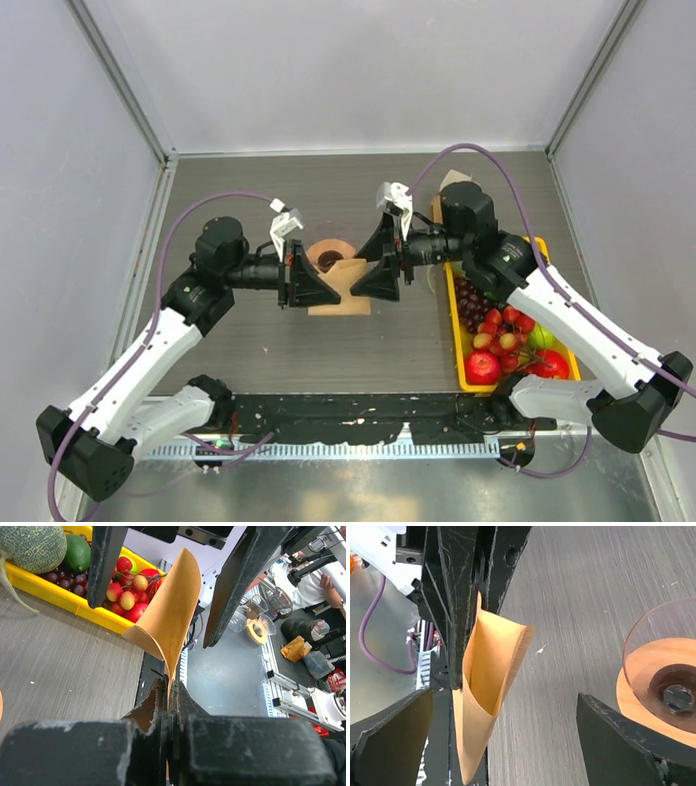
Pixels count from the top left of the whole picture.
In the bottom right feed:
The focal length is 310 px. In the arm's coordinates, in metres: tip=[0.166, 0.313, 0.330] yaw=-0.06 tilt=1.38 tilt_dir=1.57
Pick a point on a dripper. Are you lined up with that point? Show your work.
Dripper: pixel (688, 686)
Where the gripper would land if lowered straight down: (567, 783)
Error right in the picture ≈ 0.139 m
Error up in the picture ≈ 0.070 m
Picture right, in the arm's axes = (cos(yaw), sin(yaw)) = (cos(-0.06), sin(-0.06)) = (0.998, -0.060)
Picture up, in the arm's axes = (-sin(yaw), cos(yaw)) = (0.060, 0.998)
Move = error right × picture right + error up × picture up = 0.139 × (0.998, -0.060) + 0.070 × (0.060, 0.998) = (0.143, 0.062) m
Target = tip + move = (0.166, 0.313) + (0.143, 0.062) = (0.309, 0.375) m
Length of the move = √(0.143² + 0.062²) = 0.156 m
Lined up (within 0.02 m)? 0.156 ≥ 0.02, so no
